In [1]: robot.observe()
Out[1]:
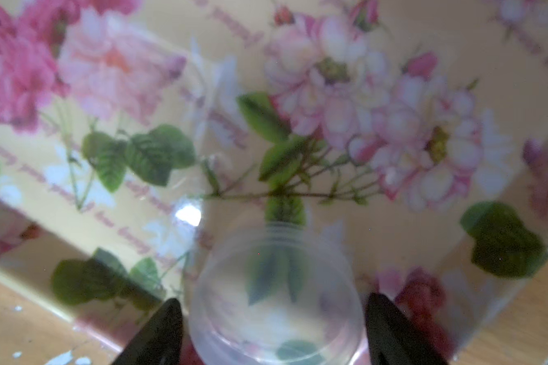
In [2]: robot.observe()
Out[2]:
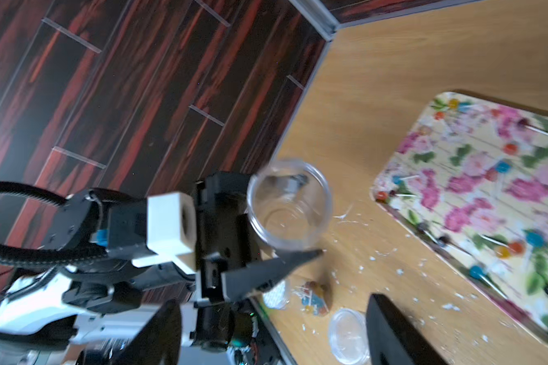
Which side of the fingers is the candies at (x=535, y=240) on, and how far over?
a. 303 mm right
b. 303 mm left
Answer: a
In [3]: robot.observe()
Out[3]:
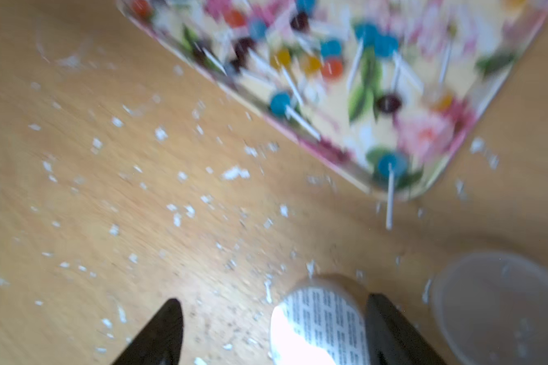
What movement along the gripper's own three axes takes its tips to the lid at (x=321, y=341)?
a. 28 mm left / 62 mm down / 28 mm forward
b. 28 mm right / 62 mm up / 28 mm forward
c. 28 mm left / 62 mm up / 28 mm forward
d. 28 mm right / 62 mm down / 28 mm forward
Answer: d
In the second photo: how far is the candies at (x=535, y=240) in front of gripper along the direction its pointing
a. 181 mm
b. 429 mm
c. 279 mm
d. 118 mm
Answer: a
